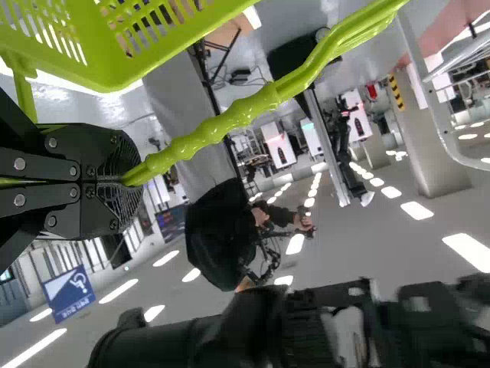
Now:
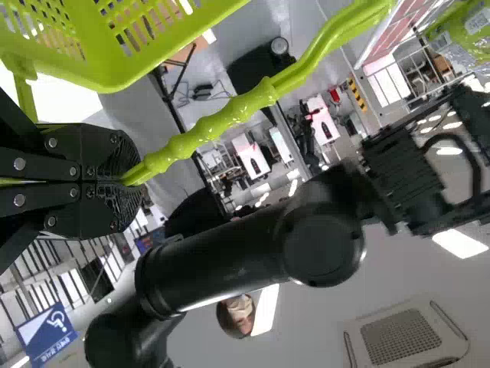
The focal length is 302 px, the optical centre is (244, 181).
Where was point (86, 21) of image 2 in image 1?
moved
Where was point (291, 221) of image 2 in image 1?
moved
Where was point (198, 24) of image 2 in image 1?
moved
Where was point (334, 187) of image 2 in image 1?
moved
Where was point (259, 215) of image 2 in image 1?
moved
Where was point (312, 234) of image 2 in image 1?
moved
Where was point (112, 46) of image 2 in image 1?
moved
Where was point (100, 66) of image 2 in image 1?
moved
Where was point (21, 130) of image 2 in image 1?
on the gripper
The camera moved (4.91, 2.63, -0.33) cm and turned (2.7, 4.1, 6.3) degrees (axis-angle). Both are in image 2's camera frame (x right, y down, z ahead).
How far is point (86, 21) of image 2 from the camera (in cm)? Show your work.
Match in image 1: it moved, so can't triangulate
Depth by eye ~ 31.4 cm
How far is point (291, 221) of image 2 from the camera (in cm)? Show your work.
Match in image 1: it moved, so can't triangulate
Depth by eye ~ 24.8 cm
